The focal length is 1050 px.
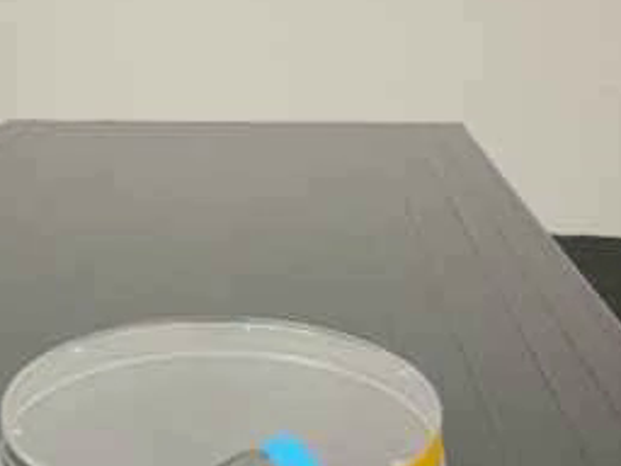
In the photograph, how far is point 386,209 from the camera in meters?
0.401

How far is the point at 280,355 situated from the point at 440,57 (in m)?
0.560

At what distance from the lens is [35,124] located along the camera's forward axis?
1.774ft

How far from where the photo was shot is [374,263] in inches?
13.49

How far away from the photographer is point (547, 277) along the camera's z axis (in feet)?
1.090

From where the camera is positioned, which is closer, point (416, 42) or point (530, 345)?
point (530, 345)

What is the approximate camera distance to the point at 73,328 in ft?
0.922

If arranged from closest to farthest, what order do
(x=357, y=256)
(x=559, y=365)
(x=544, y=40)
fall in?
(x=559, y=365) → (x=357, y=256) → (x=544, y=40)

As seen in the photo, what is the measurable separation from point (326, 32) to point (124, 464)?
0.616 meters

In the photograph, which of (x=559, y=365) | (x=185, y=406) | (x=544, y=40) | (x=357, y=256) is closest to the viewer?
(x=185, y=406)

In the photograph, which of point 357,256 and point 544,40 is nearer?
point 357,256

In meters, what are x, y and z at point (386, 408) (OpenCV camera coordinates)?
(0.016, 0.036, 0.218)

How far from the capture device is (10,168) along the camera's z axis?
45.1 cm

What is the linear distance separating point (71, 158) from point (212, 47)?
0.337m

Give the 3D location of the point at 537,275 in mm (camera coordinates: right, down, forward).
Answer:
(68, 14, 334)

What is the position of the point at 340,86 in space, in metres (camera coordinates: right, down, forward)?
(0.020, -0.105, 0.789)

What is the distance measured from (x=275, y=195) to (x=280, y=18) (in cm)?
38.8

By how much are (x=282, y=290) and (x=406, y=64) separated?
1.602 feet

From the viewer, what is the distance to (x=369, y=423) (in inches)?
8.39

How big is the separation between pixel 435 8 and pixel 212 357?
1.859ft

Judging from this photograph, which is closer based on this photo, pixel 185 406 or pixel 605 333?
pixel 185 406

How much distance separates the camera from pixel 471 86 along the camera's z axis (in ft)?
2.550

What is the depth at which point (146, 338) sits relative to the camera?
9.77 inches
